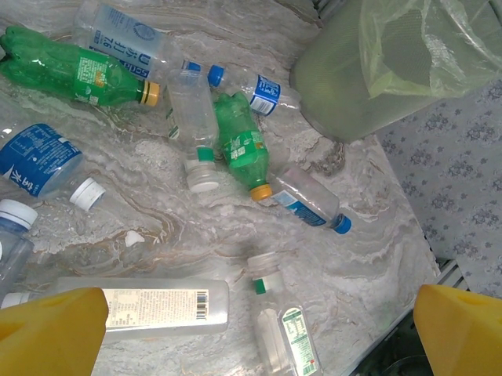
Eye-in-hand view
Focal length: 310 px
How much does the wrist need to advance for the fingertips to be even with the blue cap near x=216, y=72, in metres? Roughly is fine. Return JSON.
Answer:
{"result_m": 0.43}
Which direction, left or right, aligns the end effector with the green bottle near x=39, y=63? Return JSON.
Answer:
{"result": "left"}
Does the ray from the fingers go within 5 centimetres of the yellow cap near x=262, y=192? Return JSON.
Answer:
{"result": false}
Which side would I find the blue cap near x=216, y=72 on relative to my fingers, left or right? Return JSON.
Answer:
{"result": "left"}
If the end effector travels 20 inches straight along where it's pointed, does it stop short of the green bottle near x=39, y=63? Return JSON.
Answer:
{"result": false}
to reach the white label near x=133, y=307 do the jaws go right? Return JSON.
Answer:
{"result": false}
